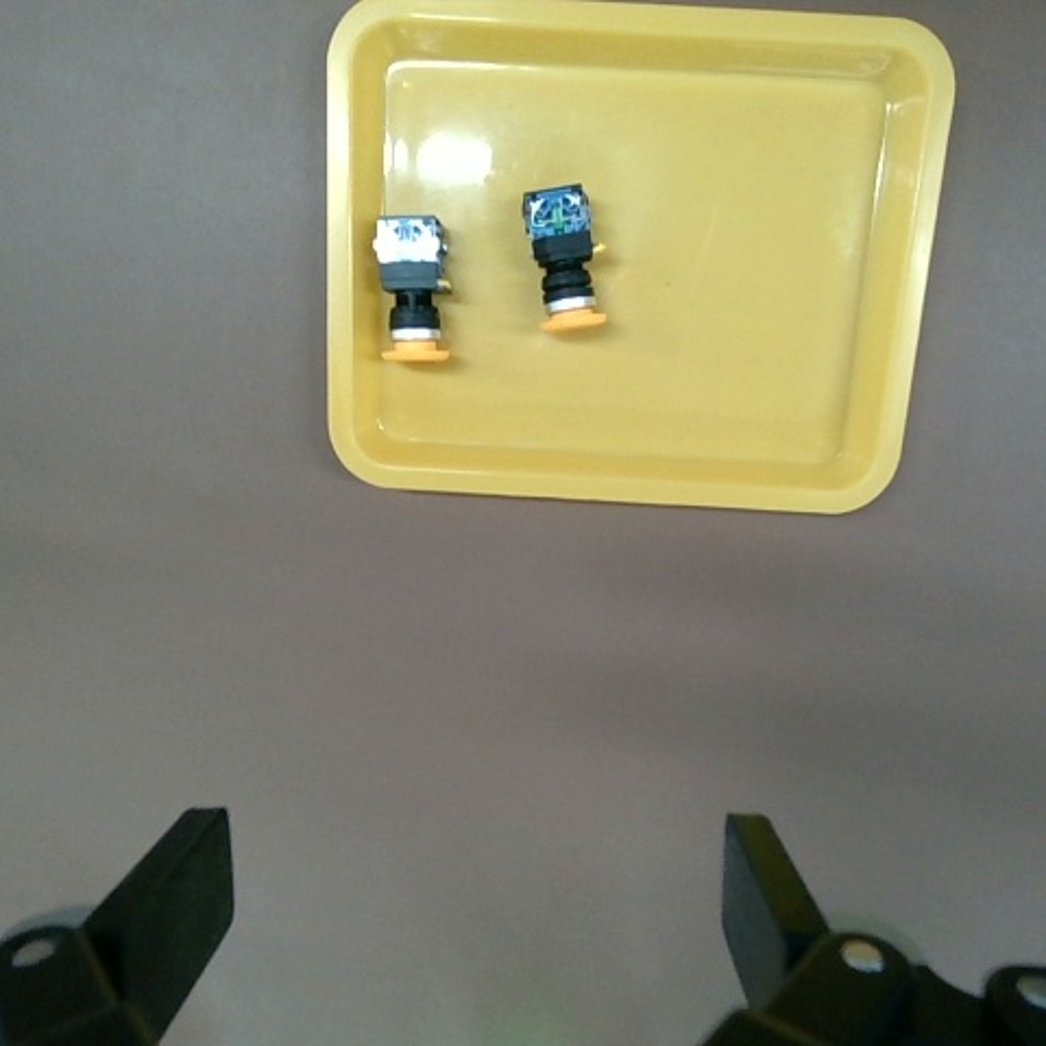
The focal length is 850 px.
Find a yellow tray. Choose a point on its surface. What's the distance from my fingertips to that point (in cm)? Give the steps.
Where the fingertips would meet: at (486, 833), depth ≈ 16.4 cm
Yellow tray: at (755, 262), depth ≈ 49.1 cm
Ahead = object depth - fingertip depth = 49.1 - 16.4 = 32.7 cm
Right of the fingertips ≈ 13.5 cm
Down from the fingertips ≈ -21.4 cm
Total distance = sqrt(ahead^2 + right^2 + down^2) = sqrt(32.7^2 + 13.5^2 + (-21.4)^2) = 41.3 cm
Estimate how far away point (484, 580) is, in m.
0.541
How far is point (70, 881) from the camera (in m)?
0.605
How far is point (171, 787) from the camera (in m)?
0.584
